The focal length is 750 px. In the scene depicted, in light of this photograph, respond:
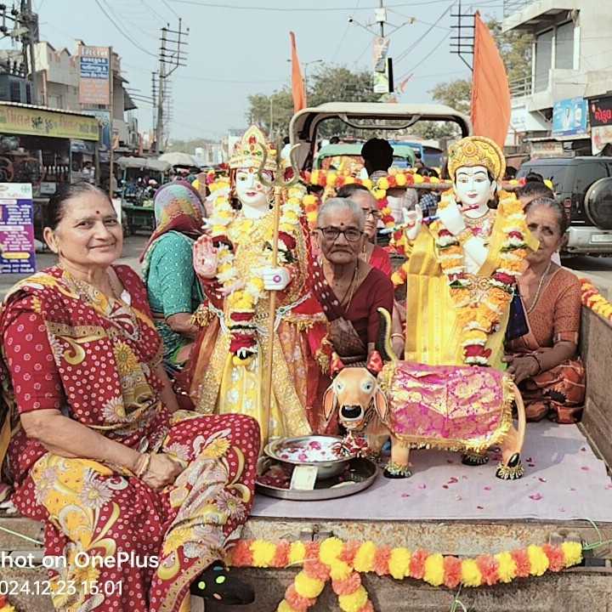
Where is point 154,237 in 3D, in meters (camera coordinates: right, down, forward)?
(-0.82, -0.37, 4.06)

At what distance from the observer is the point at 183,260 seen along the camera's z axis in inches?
153

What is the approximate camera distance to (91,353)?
274 centimetres

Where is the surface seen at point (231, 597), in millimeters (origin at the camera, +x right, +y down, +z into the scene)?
(-243, 952, 2459)

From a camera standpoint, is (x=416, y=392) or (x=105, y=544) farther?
(x=416, y=392)

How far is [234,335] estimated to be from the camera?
3.50 meters

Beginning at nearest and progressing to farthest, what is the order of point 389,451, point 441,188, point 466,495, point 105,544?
1. point 105,544
2. point 466,495
3. point 389,451
4. point 441,188

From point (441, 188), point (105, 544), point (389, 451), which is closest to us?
point (105, 544)

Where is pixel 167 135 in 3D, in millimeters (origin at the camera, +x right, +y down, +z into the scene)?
(-12987, -15926, 70438)

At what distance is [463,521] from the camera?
8.88ft

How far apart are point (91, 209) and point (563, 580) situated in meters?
2.18

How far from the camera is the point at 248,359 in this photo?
3.51 meters

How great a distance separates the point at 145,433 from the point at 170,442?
102 millimetres

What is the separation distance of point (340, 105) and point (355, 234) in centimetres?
251

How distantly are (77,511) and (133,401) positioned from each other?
0.50m

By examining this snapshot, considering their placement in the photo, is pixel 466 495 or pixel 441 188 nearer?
pixel 466 495

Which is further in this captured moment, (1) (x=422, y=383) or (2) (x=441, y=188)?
(2) (x=441, y=188)

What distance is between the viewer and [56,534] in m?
2.60

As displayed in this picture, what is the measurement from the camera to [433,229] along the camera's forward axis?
3512 mm

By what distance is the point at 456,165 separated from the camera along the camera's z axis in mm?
3471

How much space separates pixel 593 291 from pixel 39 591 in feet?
10.2

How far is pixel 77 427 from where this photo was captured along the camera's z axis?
266 cm

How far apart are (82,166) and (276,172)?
2009cm
